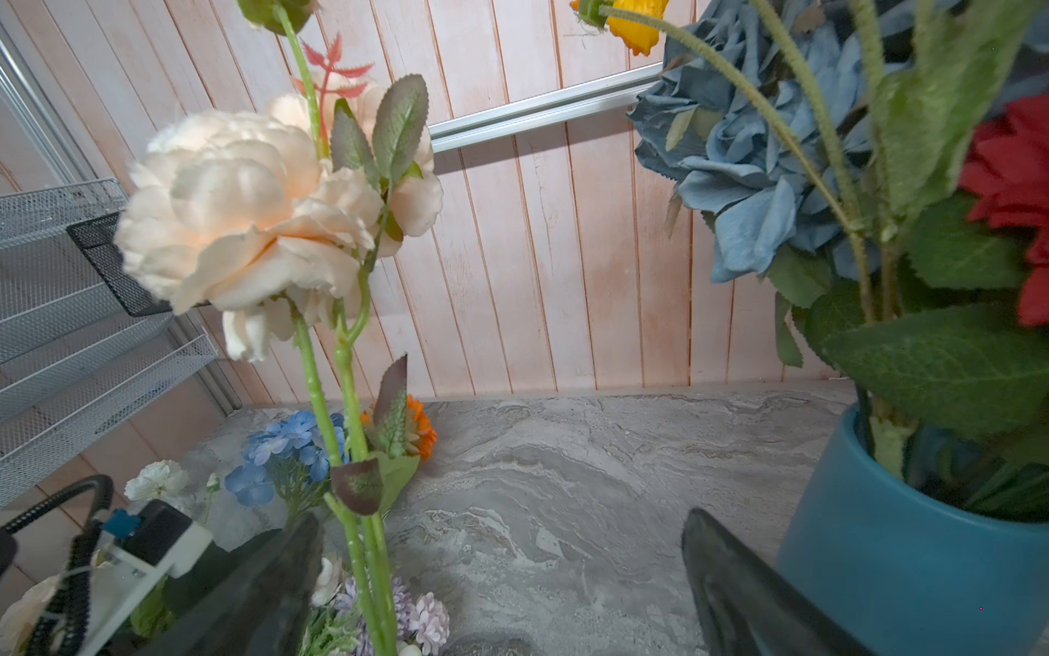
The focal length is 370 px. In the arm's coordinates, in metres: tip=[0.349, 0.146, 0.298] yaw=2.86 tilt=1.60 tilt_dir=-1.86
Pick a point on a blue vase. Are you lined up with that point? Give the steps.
Blue vase: at (926, 577)
Where the gripper would land if lowered straight down: below the image
Gap right in the image ≈ 0.152 m
Gap up in the image ≈ 0.025 m
Image right, in the arm's axes = (cos(yaw), sin(yaw)) = (cos(2.86), sin(2.86)) = (-0.961, 0.278)
Image up, in the arm's axes = (-sin(yaw), cos(yaw)) = (-0.278, -0.961)
Move = gap right × image right + gap up × image up = 0.152 × (-0.961, 0.278) + 0.025 × (-0.278, -0.961) = (-0.153, 0.018) m
Target = tip + move = (0.349, 0.146) + (-0.153, 0.018) = (0.196, 0.164) m
Length of the move = √((-0.153)² + 0.018²) = 0.154 m
Lined up (within 0.02 m)? 0.154 ≥ 0.02, so no
